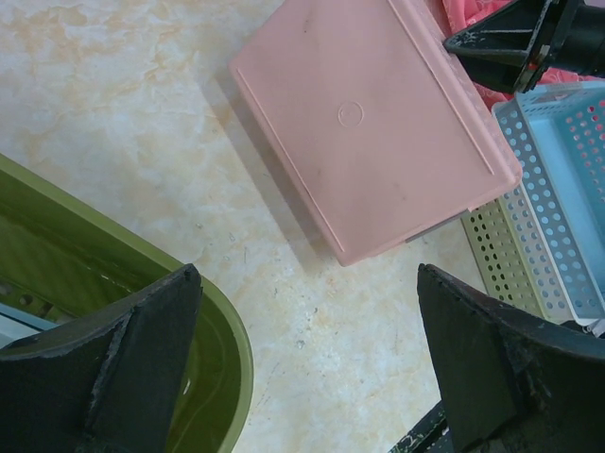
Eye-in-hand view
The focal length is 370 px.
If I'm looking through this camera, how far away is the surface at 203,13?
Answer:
48.2 centimeters
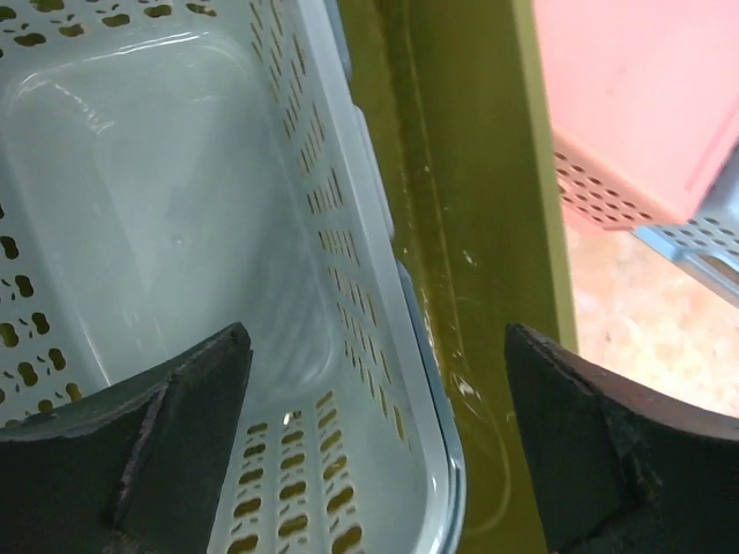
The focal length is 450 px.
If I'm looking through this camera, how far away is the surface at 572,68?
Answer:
24.9 centimeters
